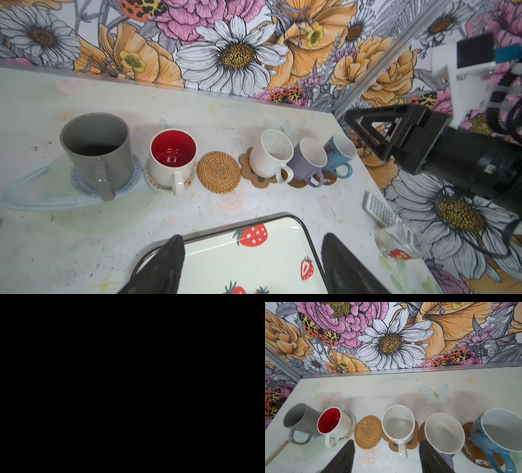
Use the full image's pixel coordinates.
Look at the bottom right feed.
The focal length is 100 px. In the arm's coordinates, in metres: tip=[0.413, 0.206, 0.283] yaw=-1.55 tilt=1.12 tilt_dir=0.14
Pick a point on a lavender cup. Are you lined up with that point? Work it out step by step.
Lavender cup: at (443, 432)
Spot straight below the gripper: (404, 459)
Offset right in the image ≈ 0.119 m
Offset up in the image ≈ 0.068 m
Image right, in the arm's axes = (cos(yaw), sin(yaw)) = (cos(-1.55), sin(-1.55)) = (0.021, -1.000)
Image up, in the arm's axes = (-sin(yaw), cos(yaw)) = (1.000, 0.021)
Move = offset right × image right + offset up × image up = 0.119 × (0.021, -1.000) + 0.068 × (1.000, 0.021) = (0.070, -0.118) m
New position = tip + move = (0.413, 0.206) + (0.070, -0.118) = (0.483, 0.088) m
Length of the move = √(0.070² + (-0.118)²) = 0.137 m
Lined up (within 0.02 m)? 0.137 ≥ 0.02, so no
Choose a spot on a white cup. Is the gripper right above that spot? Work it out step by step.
White cup: at (398, 425)
Spot straight below the gripper: (404, 459)
Offset right in the image ≈ -0.017 m
Offset up in the image ≈ 0.095 m
Image right, in the arm's axes = (cos(yaw), sin(yaw)) = (cos(-1.55), sin(-1.55)) = (0.021, -1.000)
Image up, in the arm's axes = (-sin(yaw), cos(yaw)) = (1.000, 0.021)
Move = offset right × image right + offset up × image up = -0.017 × (0.021, -1.000) + 0.095 × (1.000, 0.021) = (0.095, 0.019) m
New position = tip + move = (0.413, 0.206) + (0.095, 0.019) = (0.508, 0.225) m
Length of the move = √(0.095² + 0.019²) = 0.097 m
Lined up (within 0.02 m)? 0.097 ≥ 0.02, so no
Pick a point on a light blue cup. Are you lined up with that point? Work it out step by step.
Light blue cup: at (501, 432)
Spot straight below the gripper: (404, 459)
Offset right in the image ≈ 0.242 m
Offset up in the image ≈ 0.051 m
Image right, in the arm's axes = (cos(yaw), sin(yaw)) = (cos(-1.55), sin(-1.55)) = (0.021, -1.000)
Image up, in the arm's axes = (-sin(yaw), cos(yaw)) = (1.000, 0.021)
Move = offset right × image right + offset up × image up = 0.242 × (0.021, -1.000) + 0.051 × (1.000, 0.021) = (0.056, -0.241) m
New position = tip + move = (0.413, 0.206) + (0.056, -0.241) = (0.469, -0.035) m
Length of the move = √(0.056² + (-0.241)²) = 0.247 m
Lined up (within 0.02 m)? 0.247 ≥ 0.02, so no
